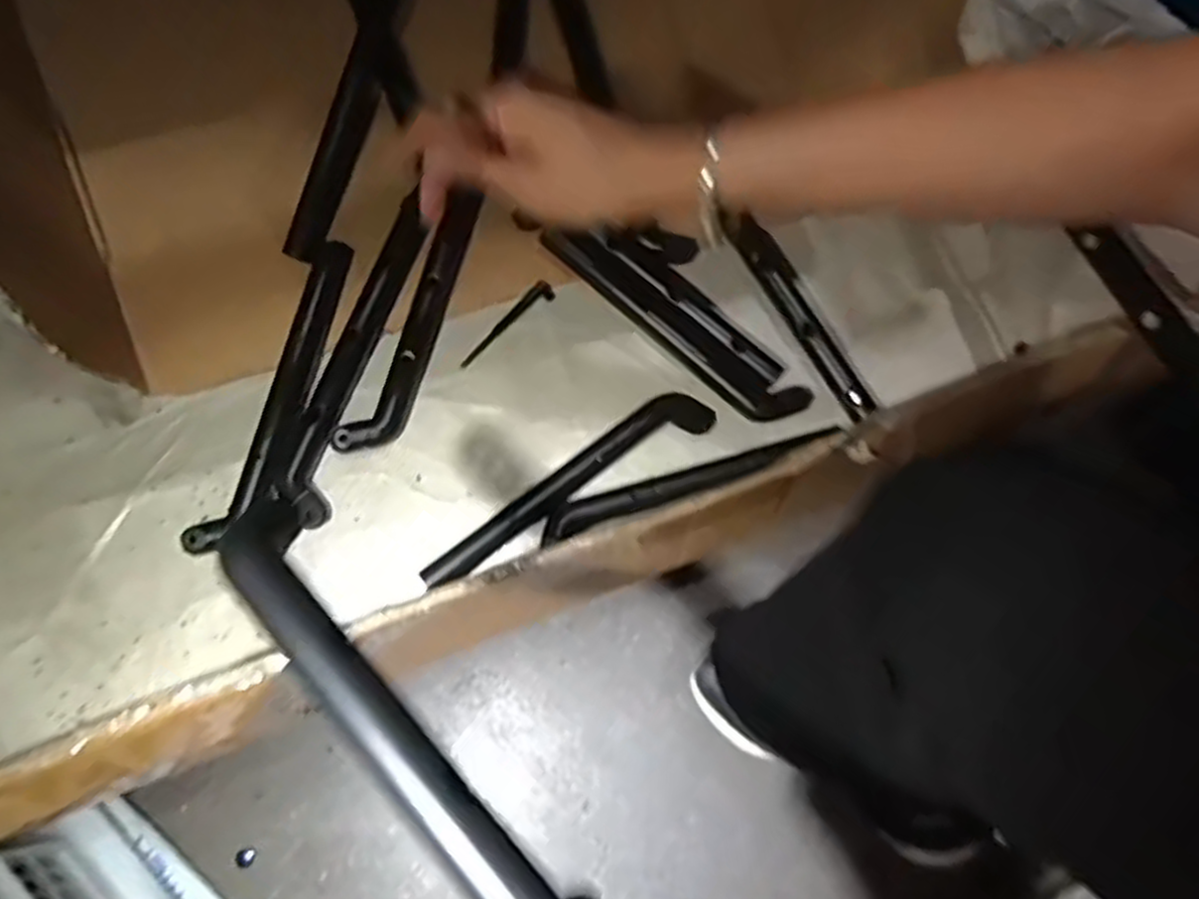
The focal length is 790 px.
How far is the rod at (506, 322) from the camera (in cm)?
63.1
